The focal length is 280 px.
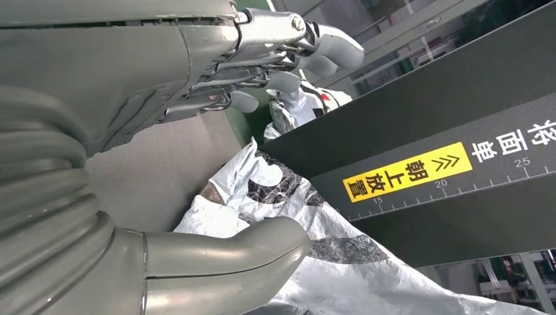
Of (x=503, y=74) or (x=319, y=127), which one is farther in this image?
(x=319, y=127)

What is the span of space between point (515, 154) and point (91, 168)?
29.8 centimetres

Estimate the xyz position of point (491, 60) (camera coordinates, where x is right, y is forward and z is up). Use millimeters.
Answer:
(140, 185, 65)

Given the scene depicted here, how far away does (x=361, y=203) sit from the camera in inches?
9.96

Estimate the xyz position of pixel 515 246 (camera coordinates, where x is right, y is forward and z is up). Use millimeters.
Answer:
(171, 203, -63)

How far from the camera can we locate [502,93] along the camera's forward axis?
186 millimetres

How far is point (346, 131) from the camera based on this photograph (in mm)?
244

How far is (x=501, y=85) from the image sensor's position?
0.18m

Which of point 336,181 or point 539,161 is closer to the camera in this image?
point 539,161

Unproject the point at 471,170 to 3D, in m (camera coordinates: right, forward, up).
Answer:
(0.140, 0.205, -0.008)

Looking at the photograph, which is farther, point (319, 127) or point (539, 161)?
point (319, 127)

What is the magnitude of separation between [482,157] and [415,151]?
0.144 feet

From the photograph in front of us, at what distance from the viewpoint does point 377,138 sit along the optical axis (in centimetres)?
23.3

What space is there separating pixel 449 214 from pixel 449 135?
6.2 cm

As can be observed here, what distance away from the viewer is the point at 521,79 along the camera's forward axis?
17.9cm

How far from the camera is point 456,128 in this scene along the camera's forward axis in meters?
0.20

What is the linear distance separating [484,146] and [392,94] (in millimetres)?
74

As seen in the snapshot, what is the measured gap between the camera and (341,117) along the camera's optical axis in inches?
9.59

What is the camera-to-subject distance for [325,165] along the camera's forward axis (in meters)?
0.26

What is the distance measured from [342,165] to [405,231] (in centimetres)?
7.7
